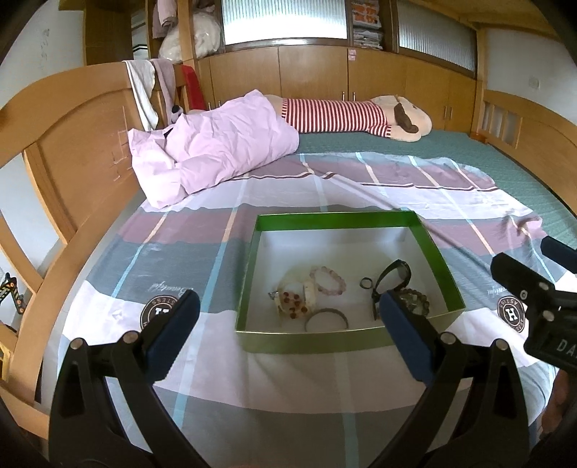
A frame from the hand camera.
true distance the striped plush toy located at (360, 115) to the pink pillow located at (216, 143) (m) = 0.724
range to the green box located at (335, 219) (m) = 0.358
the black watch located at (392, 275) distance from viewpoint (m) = 0.329
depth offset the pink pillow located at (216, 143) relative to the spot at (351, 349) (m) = 0.342
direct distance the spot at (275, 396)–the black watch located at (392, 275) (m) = 0.253
